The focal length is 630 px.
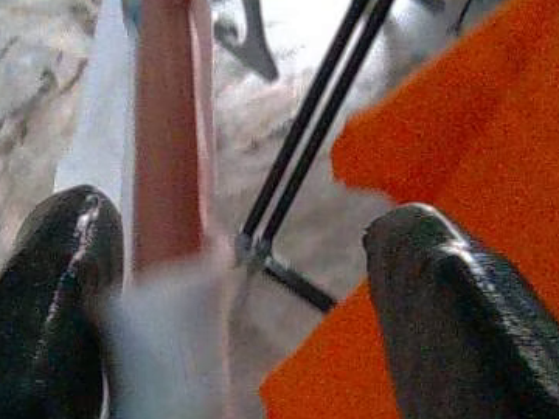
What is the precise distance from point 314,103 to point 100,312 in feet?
2.30

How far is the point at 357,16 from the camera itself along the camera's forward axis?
0.70 m

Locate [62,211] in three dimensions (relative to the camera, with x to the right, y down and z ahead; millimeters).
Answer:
(-28, 0, 80)

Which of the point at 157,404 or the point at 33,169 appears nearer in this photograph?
the point at 157,404

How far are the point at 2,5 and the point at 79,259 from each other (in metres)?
1.22

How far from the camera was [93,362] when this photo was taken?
69 millimetres

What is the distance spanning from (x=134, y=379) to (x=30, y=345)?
0.02m

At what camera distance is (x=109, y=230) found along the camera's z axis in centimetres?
8.4

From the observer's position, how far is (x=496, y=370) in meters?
0.07

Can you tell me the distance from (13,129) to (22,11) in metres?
0.28

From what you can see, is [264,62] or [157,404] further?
[264,62]

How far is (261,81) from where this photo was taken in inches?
44.09

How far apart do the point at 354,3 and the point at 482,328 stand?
66.6 centimetres

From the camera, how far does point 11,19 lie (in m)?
1.10

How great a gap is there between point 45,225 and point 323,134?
2.385 feet

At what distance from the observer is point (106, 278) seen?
7.5cm

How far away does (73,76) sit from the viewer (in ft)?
3.49

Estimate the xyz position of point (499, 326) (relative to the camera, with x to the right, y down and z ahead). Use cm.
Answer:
(2.2, 1.2, 6.8)

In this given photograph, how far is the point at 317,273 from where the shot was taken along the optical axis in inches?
37.18

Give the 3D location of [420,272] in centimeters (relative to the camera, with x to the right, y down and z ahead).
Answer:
(1.7, 0.8, 8.2)
